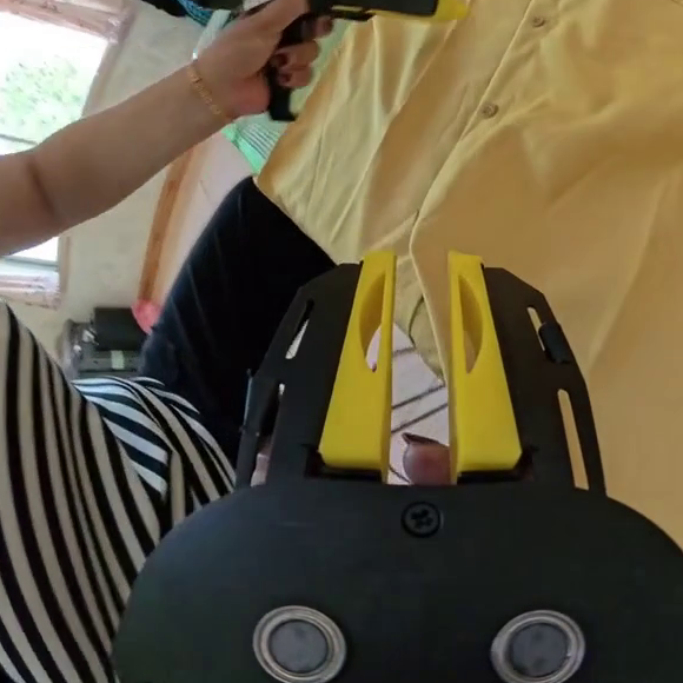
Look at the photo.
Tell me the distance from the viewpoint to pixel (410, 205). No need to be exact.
9in.
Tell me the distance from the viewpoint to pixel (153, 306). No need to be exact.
112in.
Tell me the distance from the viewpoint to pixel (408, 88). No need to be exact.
9in.
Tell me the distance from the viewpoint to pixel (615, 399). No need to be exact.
6in.
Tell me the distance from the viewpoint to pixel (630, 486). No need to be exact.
5in.
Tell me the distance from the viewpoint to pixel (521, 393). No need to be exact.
3in.
